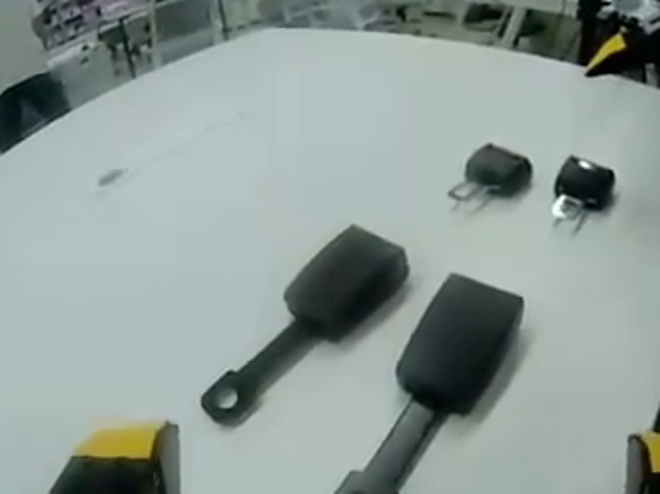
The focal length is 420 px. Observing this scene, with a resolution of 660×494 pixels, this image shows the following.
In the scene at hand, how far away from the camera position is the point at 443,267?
288mm

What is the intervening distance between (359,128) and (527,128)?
0.196 m

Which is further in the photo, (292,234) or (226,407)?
(292,234)

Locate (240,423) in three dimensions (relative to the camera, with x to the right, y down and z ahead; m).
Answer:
(-0.053, 0.098, 0.219)

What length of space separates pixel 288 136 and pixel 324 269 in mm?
263

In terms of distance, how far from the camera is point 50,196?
1.553ft

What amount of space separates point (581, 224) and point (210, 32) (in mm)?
1685

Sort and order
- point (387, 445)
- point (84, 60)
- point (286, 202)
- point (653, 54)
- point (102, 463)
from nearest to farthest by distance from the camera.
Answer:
point (102, 463)
point (387, 445)
point (653, 54)
point (286, 202)
point (84, 60)

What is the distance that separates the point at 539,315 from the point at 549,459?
99mm

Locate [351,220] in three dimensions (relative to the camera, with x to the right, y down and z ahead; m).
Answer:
(0.018, -0.022, 0.342)

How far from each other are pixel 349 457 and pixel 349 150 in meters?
0.314

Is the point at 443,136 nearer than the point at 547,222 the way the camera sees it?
No

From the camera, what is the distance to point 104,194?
17.62 inches

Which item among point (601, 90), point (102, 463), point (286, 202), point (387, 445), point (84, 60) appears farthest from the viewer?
point (84, 60)

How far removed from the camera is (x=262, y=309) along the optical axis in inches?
11.23

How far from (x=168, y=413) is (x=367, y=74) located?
562 millimetres

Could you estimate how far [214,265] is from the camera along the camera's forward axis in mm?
324

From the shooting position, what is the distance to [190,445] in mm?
211

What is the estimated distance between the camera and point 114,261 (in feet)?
1.134

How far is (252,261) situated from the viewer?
32.2 centimetres

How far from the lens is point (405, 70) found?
629mm

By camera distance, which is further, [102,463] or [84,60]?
[84,60]

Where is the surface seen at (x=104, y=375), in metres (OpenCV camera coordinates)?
(-0.159, 0.088, 0.254)
